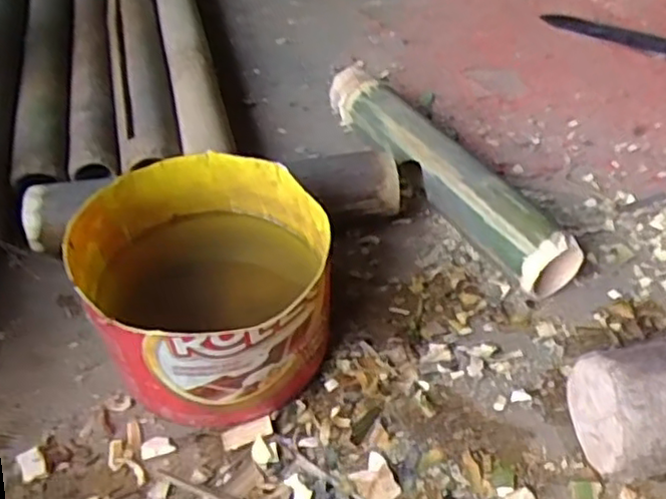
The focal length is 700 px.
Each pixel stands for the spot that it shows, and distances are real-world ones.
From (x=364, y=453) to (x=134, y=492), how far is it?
136 mm

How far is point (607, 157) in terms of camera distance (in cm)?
60.2

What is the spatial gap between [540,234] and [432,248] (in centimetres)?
9.1

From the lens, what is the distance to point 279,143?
64.3 cm

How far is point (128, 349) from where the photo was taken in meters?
0.39

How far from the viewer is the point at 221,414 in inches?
16.55

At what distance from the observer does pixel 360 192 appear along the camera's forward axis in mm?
519

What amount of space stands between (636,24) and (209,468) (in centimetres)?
63.4

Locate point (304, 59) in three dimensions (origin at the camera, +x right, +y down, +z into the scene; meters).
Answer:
(-0.031, -0.203, 0.749)

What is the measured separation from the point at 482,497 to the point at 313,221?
0.637ft

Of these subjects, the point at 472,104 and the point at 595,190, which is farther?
the point at 472,104

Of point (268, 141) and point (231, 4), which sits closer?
point (268, 141)

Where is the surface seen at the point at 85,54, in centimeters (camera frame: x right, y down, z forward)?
(-24.6, -19.4, 69.6)

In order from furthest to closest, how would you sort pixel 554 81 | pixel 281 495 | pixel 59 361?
pixel 554 81 → pixel 59 361 → pixel 281 495

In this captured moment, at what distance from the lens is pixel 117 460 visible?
0.41 meters

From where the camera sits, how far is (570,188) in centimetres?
58.1

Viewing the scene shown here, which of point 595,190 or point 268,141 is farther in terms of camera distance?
point 268,141

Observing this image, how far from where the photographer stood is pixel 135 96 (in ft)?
1.97

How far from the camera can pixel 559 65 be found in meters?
0.70

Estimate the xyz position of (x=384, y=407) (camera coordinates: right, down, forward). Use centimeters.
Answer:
(3.3, 10.0, 44.2)

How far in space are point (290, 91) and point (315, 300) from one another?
14.00 inches

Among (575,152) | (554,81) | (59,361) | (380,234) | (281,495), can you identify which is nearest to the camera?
(281,495)

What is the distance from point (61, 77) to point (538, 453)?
55.1 centimetres
